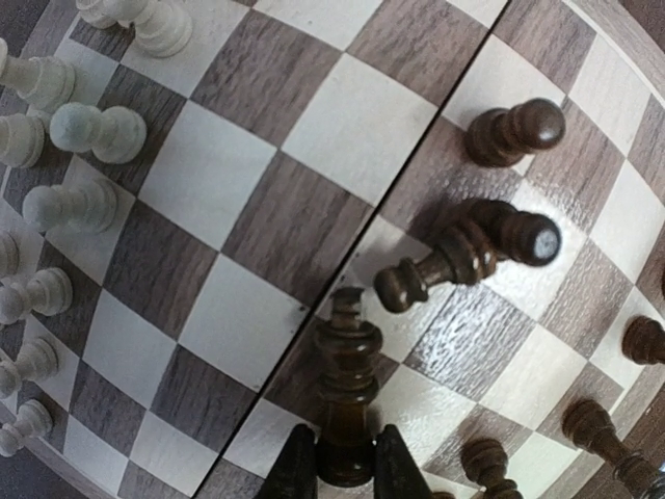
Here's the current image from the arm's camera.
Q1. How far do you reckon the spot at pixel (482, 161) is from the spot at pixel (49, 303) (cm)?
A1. 13.1 cm

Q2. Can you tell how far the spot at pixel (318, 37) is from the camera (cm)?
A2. 7.8 cm

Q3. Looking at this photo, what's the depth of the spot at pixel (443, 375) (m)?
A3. 0.094 m

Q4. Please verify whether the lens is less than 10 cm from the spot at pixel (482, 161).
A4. yes

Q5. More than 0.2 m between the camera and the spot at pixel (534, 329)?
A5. no

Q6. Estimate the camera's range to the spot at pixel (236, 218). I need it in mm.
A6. 86 mm

